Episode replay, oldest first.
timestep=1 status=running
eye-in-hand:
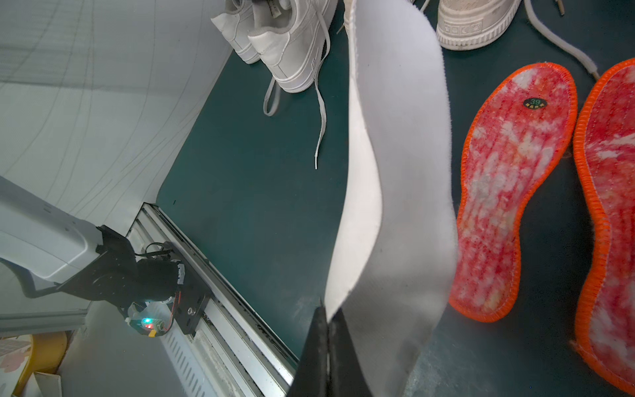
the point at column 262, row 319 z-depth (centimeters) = 30.3
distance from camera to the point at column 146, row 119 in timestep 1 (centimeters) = 53.4
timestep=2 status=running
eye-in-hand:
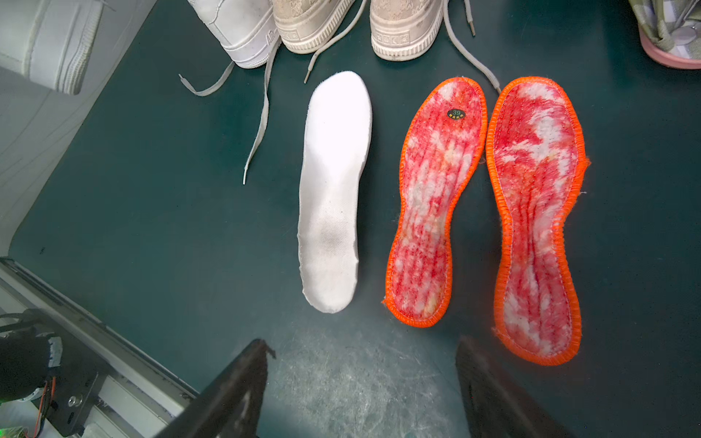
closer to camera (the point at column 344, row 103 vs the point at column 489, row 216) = point at column 489, row 216
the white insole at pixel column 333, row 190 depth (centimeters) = 25.6
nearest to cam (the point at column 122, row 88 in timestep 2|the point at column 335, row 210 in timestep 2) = point at column 335, row 210 in timestep 2
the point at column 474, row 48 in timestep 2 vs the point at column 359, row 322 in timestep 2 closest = point at column 359, row 322 in timestep 2
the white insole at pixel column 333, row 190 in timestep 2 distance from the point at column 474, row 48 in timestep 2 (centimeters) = 22.5
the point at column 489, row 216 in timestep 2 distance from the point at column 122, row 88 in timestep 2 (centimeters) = 68.8
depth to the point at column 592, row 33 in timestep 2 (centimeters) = 25.0
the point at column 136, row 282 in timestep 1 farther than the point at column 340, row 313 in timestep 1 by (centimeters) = 24.2
